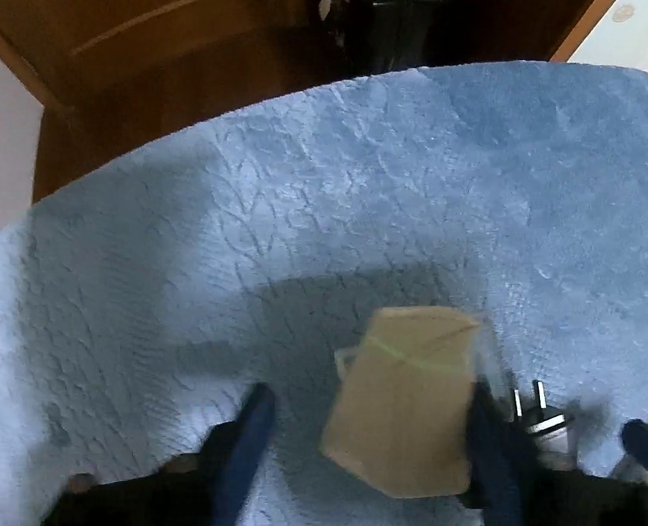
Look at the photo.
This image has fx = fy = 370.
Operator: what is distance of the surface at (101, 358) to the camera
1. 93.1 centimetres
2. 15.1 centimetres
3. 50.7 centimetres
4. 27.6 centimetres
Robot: 2
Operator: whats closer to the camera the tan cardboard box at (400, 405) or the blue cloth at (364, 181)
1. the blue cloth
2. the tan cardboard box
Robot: 2
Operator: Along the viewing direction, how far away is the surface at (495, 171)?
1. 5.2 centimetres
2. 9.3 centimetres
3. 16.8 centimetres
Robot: 3
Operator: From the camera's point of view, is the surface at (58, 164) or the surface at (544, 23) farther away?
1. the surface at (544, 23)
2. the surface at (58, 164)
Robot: 2
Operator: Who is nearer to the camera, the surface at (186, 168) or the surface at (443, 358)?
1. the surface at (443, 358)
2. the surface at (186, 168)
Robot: 1
